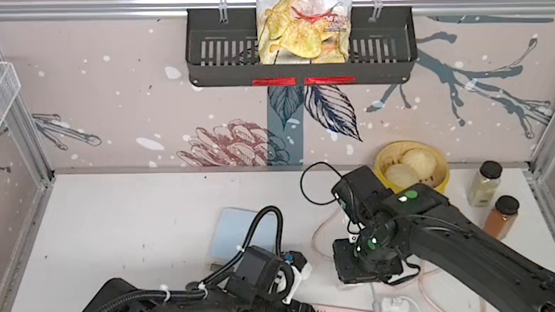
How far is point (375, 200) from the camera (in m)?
0.707
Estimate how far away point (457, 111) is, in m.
1.188
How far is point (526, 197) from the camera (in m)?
1.180
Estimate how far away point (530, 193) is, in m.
1.198
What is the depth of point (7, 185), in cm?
115.6
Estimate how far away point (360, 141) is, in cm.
123.5
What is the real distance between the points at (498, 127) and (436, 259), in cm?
76.1
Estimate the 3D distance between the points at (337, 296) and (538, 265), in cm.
50.2
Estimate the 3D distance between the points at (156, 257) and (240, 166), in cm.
33.3
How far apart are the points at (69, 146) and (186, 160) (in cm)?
27.6
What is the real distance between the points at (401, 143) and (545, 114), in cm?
33.3
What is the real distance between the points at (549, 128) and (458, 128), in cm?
19.7
